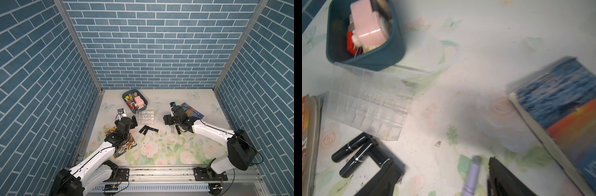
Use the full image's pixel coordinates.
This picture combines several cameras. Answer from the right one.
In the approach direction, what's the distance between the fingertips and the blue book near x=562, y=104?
10.3 cm.

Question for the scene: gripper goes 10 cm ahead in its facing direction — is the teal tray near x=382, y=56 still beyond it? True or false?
True.

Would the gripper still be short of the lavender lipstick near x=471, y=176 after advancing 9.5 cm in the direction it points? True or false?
False.

